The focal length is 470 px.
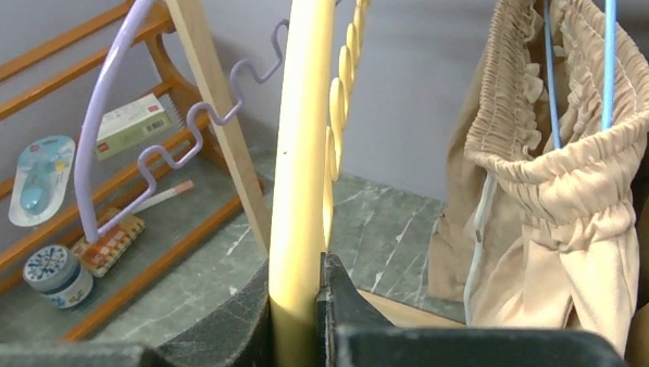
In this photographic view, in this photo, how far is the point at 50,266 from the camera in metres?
0.624

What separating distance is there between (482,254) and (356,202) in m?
0.380

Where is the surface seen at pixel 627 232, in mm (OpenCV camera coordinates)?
(114, 19, 175)

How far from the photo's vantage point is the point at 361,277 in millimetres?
653

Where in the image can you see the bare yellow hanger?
(302, 165)

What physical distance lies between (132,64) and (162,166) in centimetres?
18.1

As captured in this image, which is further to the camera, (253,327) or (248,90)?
(248,90)

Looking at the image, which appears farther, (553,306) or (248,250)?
(248,250)

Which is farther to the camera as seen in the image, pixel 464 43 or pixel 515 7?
pixel 464 43

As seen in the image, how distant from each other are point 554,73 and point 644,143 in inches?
6.46

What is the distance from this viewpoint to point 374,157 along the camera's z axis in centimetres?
74.5

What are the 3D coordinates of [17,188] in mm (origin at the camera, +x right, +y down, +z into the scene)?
(-406, 7, 620)

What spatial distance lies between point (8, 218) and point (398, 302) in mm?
522

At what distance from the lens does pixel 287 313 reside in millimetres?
99

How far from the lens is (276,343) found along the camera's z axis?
0.098m

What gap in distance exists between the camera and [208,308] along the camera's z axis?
64.9cm

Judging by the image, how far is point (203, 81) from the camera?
41.6 centimetres

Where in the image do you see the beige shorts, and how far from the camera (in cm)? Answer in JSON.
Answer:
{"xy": [552, 188], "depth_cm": 17.9}

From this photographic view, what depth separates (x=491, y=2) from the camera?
0.495 metres
